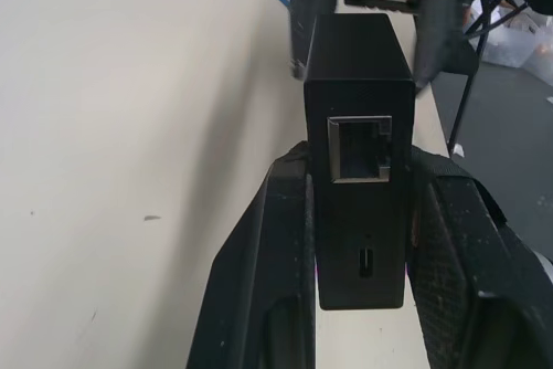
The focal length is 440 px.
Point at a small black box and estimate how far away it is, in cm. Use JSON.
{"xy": [359, 86], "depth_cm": 7.9}
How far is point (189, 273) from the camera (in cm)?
18.0
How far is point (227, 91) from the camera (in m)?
0.28
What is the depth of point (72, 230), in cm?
17.8
